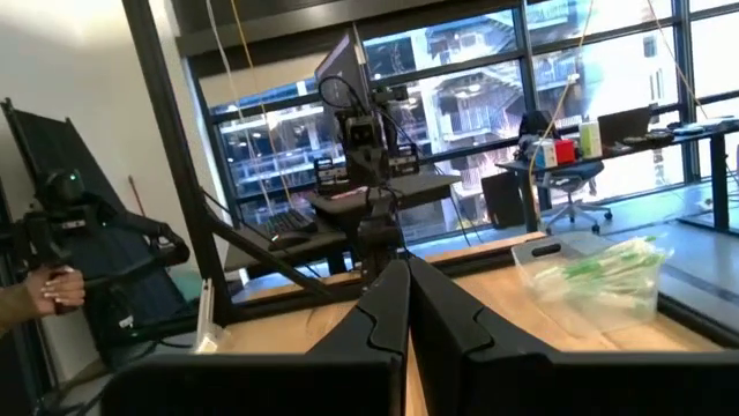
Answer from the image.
The surface at (715, 34) and the surface at (342, 258): which of them is farther from the lens? The surface at (715, 34)
How far back from the lens is the surface at (597, 45)? 12.0ft
Is it the case that the surface at (19, 356) is closer to the camera than the surface at (312, 312)? No
